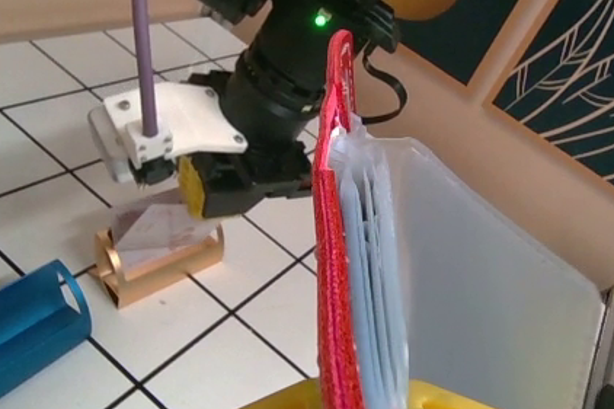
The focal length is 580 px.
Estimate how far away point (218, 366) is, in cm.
43.2
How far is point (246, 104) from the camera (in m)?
0.345
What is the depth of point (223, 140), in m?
0.342
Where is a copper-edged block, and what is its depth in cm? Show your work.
Pixel: (136, 284)
Endpoints: (93, 269), (211, 265)
Apparent size = √((211 − 93)² + (269 − 265)²) = 118 px
Physical size ≈ 9.8 cm
Depth = focal length × physical size / apparent size = 580 × 9.8 / 118 = 48.2 cm
